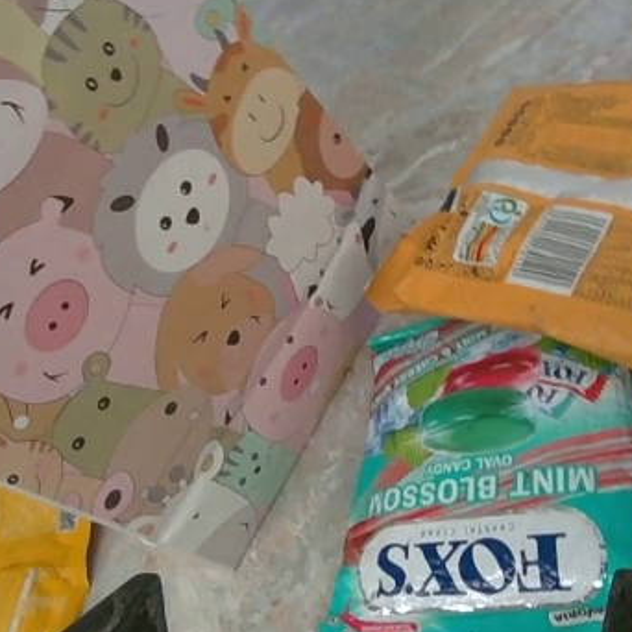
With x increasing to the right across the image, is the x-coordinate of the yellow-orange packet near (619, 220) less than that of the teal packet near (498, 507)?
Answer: no
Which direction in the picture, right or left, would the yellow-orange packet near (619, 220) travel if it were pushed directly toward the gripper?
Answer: left
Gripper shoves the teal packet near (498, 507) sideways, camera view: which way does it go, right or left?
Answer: right
